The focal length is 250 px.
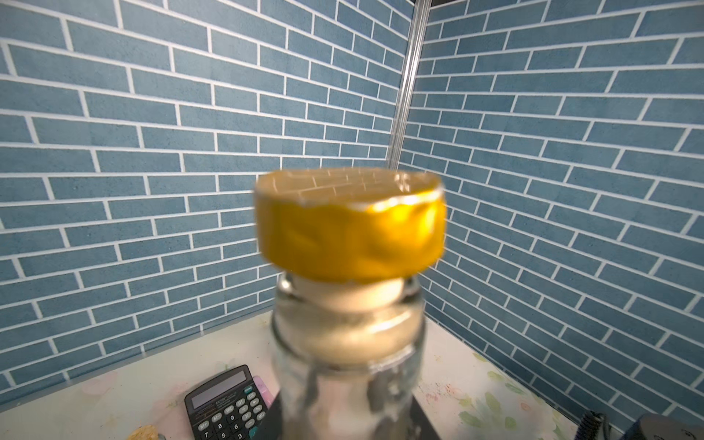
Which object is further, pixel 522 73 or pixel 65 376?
pixel 522 73

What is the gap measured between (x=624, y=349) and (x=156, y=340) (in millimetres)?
1041

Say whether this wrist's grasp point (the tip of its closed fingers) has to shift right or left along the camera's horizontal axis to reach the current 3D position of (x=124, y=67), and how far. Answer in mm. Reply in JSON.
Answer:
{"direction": "left", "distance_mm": 350}

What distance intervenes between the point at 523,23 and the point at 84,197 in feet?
3.051

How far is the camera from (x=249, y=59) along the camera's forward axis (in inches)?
19.61

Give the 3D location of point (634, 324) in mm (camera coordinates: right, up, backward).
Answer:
(596, -168, -503)

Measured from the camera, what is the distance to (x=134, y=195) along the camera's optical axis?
456 millimetres

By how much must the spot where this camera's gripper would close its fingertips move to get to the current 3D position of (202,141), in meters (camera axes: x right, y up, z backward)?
(-0.286, 0.229, -0.402)

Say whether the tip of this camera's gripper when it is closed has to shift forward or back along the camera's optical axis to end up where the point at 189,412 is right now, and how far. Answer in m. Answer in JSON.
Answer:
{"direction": "forward", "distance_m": 0.341}

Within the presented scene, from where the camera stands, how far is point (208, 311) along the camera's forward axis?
2.117ft

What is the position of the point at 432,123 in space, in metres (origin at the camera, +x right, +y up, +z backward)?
(0.269, 0.321, -0.751)

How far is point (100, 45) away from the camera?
0.371 metres

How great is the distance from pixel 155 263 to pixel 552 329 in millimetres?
933

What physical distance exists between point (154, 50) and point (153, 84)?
0.163 ft

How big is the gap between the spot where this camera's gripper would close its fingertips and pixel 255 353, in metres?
0.597

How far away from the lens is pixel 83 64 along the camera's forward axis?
366mm

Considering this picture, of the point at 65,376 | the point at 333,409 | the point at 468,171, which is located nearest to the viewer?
the point at 333,409

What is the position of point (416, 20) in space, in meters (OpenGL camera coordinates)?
(0.209, 0.582, -0.709)

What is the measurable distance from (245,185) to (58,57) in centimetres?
32.0

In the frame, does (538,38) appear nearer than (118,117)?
No

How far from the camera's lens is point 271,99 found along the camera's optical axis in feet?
1.817

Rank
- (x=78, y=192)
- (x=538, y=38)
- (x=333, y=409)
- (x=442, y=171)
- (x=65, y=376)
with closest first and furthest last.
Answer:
(x=333, y=409)
(x=78, y=192)
(x=65, y=376)
(x=538, y=38)
(x=442, y=171)

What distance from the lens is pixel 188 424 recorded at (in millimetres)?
449

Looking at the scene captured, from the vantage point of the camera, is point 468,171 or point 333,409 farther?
point 468,171

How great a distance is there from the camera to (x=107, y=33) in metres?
0.372

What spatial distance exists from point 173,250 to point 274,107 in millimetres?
373

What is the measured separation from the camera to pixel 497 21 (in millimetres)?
587
